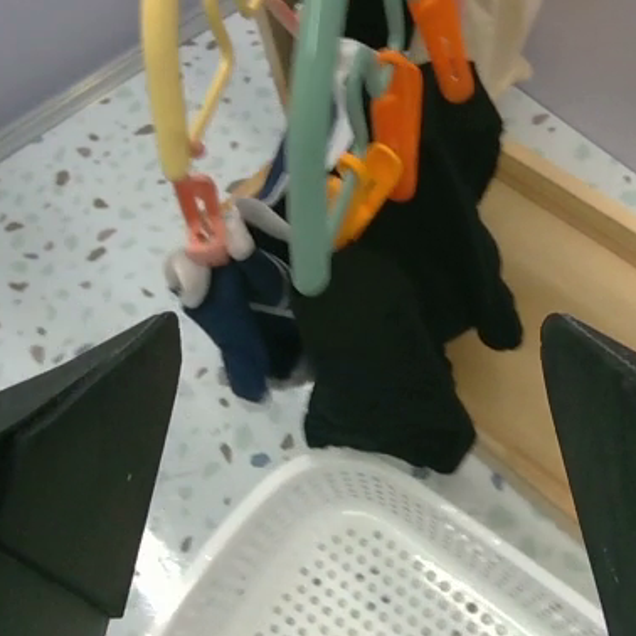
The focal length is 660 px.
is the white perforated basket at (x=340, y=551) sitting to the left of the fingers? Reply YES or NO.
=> YES
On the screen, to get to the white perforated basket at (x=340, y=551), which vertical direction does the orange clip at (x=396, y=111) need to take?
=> down
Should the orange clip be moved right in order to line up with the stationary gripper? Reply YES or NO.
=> NO
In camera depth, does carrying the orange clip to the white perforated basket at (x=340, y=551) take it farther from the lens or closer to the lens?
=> farther
